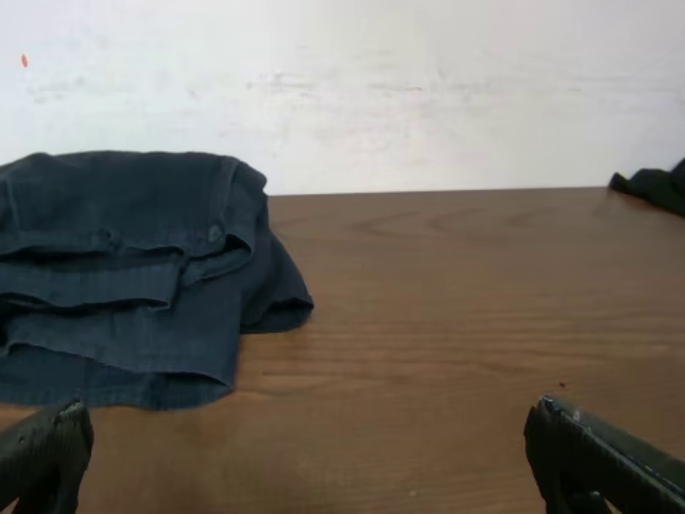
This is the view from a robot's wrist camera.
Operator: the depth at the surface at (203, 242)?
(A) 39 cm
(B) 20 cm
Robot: A
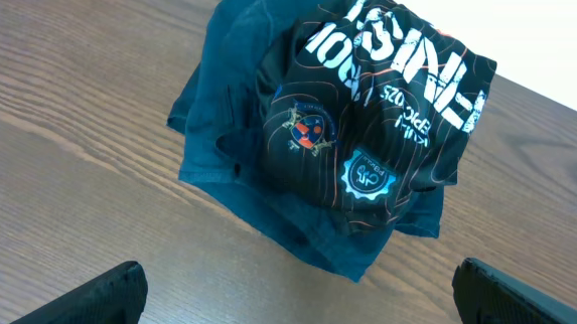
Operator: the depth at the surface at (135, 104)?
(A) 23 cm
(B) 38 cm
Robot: B
